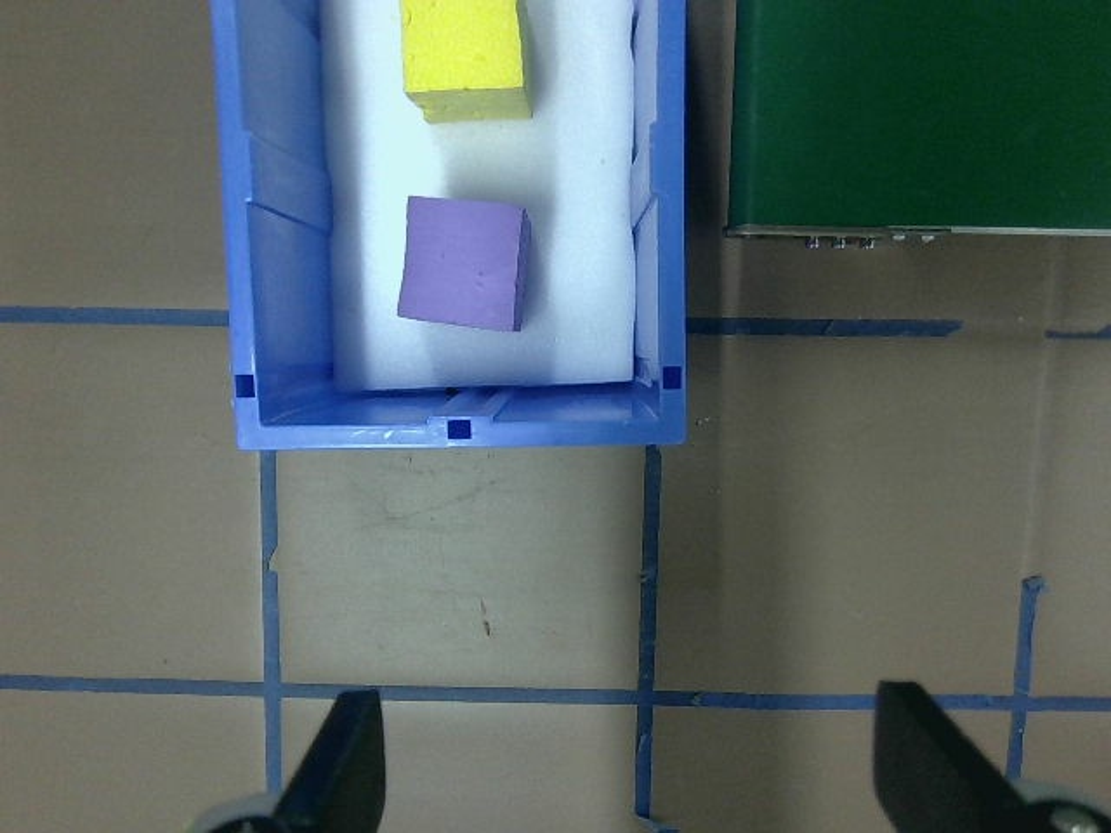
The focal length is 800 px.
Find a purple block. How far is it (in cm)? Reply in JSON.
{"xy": [464, 243], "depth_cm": 39.2}
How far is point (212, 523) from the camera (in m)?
0.505
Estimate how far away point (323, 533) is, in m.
0.504
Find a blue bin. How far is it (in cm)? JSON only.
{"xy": [290, 406], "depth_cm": 39.3}
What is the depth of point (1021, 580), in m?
0.498
